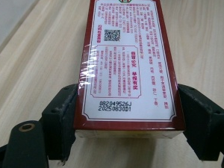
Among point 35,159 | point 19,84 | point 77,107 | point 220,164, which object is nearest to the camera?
point 35,159

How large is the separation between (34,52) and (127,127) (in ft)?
0.406

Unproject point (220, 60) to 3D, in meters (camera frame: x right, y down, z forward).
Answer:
(0.105, -0.023, 0.155)

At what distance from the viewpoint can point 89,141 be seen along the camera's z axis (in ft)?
0.390

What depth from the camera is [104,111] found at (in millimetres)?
77

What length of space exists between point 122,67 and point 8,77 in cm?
10.9

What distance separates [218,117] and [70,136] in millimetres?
63

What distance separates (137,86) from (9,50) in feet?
0.446

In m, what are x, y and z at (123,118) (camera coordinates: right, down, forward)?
(0.005, 0.016, 0.075)

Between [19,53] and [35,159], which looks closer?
[35,159]

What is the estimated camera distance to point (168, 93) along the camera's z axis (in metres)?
0.081

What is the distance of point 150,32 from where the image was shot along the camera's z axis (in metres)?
0.102

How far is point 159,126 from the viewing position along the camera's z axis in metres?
0.074

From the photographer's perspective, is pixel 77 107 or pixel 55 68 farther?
pixel 55 68

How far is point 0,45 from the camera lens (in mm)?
151

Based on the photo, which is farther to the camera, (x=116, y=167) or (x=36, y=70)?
(x=36, y=70)

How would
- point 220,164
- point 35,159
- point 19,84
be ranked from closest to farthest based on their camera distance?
point 35,159 < point 220,164 < point 19,84

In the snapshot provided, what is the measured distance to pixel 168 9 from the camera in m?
0.186

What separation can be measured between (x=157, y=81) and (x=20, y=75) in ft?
0.390

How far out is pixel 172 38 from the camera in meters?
0.166

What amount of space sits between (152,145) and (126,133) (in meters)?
0.050

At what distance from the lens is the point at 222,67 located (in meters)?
0.151

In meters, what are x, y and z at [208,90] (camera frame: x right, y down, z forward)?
(0.084, 0.006, 0.140)
